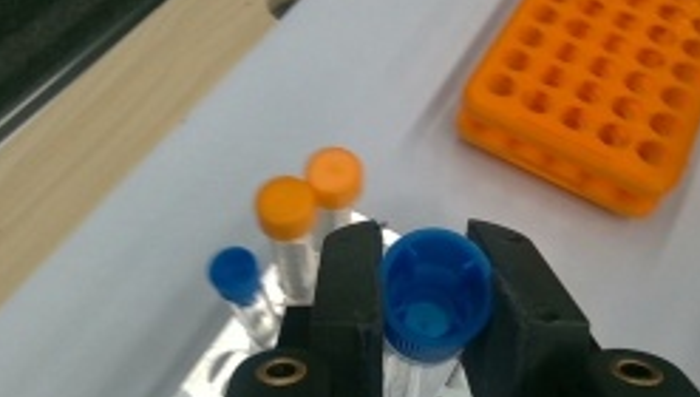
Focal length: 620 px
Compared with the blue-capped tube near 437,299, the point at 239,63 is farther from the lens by 0.325 meters.
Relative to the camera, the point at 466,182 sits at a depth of 0.369 meters.
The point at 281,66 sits 0.415 meters from the camera.
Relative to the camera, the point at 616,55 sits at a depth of 0.360 meters.
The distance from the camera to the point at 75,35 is 1.369 meters.
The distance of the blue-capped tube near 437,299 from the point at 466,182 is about 0.285 meters.
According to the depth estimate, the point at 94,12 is 1.404 meters from the camera.
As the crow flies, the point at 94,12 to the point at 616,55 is 1.313 meters.
